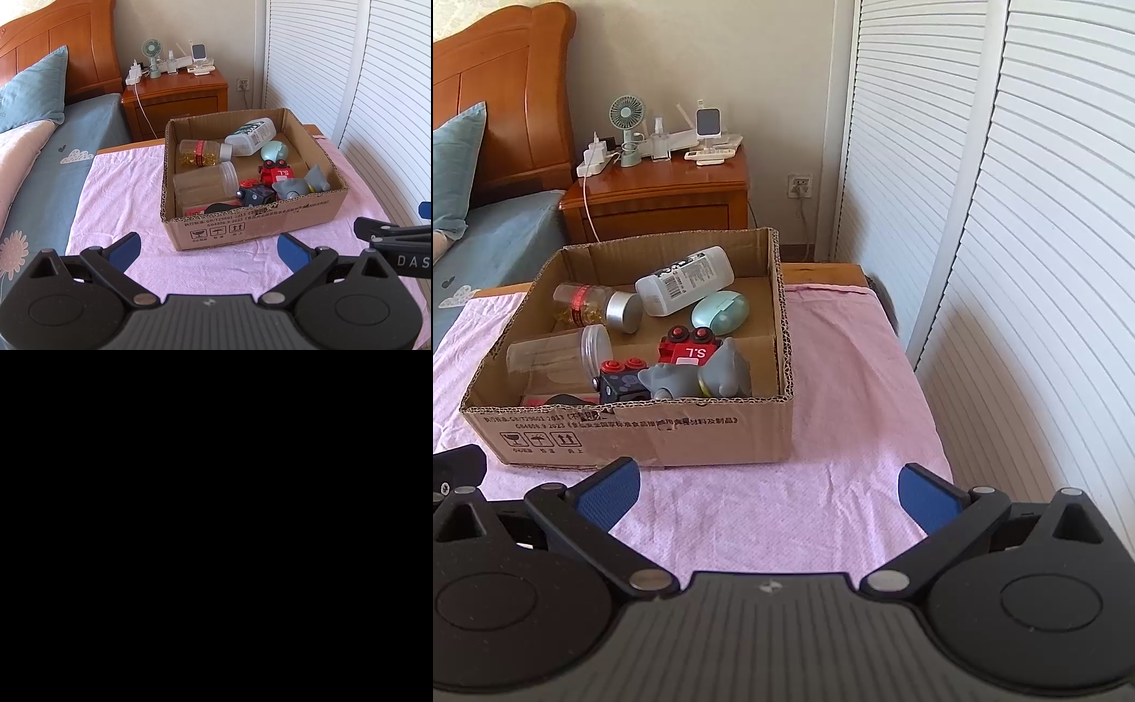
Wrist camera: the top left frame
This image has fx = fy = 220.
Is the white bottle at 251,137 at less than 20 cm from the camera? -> no
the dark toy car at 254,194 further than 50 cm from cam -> no
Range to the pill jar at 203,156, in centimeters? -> 36 cm.
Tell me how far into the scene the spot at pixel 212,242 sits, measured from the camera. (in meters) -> Maybe 0.28 m.
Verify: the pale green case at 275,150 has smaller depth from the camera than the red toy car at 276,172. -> no
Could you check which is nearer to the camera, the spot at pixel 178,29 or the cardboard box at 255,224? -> The cardboard box at 255,224, I think.
